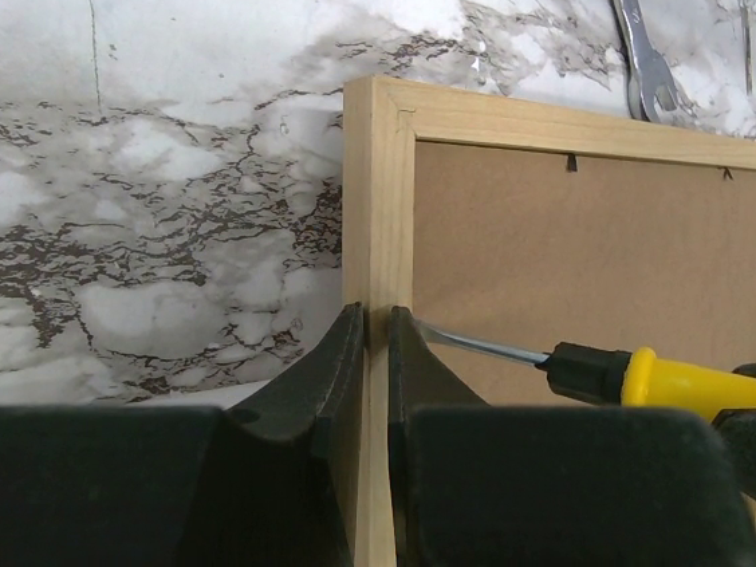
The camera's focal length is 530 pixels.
How far do I shift left or right to line up with the wrench? [mm] Roughly is fine.
right by 152 millimeters

How far do I shift left or right to line up with the screwdriver seen at x=591, y=375? [mm] Roughly is fine.
right by 53 millimeters

Going 100 millimeters along the direction the fingers point: short of the wrench still? Write 1 for yes and 0 for no.
1

